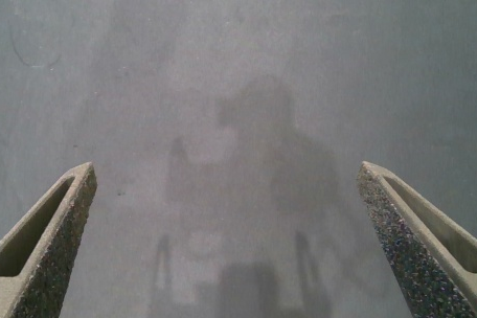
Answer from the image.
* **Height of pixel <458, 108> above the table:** 0 inches.
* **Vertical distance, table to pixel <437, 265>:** 7 inches.
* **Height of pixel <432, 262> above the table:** 7 inches.
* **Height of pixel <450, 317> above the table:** 7 inches.
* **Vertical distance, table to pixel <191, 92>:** 0 inches.
